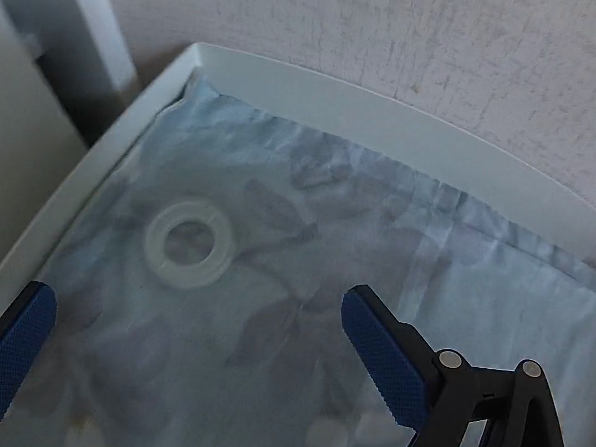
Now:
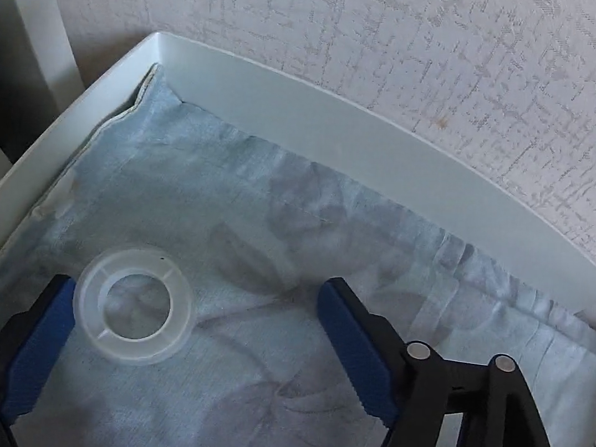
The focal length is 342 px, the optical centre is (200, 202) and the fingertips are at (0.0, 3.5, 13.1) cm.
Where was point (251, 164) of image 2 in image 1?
[276, 137]
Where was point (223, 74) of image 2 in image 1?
[247, 70]
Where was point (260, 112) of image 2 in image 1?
[279, 97]
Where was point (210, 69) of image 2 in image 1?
[238, 67]
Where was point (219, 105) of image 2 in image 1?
[247, 95]
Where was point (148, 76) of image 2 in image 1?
[192, 76]
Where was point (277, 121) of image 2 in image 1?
[292, 103]
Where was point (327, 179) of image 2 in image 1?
[336, 145]
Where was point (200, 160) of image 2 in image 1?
[236, 137]
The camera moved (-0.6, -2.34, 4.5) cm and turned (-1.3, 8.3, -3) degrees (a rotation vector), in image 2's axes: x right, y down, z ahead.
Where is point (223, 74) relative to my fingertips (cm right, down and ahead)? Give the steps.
Same point in image 1: (247, 70)
Lens distortion: too large to triangulate
Depth by eye ≈ 13.9 cm
Right of the camera ≈ 1.0 cm
Down from the camera ≈ -5.5 cm
From the fingertips = (right, down, depth) − fingertips = (1.0, -5.5, 13.9) − (0.0, 3.5, 13.1) = (1.0, -9.0, 0.8) cm
If I closed now, would that point be between the fingertips? no
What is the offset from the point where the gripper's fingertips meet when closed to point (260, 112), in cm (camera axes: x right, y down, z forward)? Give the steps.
Same point in image 1: (279, 97)
Lens distortion: too large to triangulate
Depth by eye ≈ 14.2 cm
Right of the camera ≈ 2.6 cm
Down from the camera ≈ -3.9 cm
From the fingertips = (right, down, depth) − fingertips = (2.6, -3.9, 14.2) − (0.0, 3.5, 13.1) = (2.6, -7.4, 1.1) cm
If I closed now, would that point be between the fingertips? no
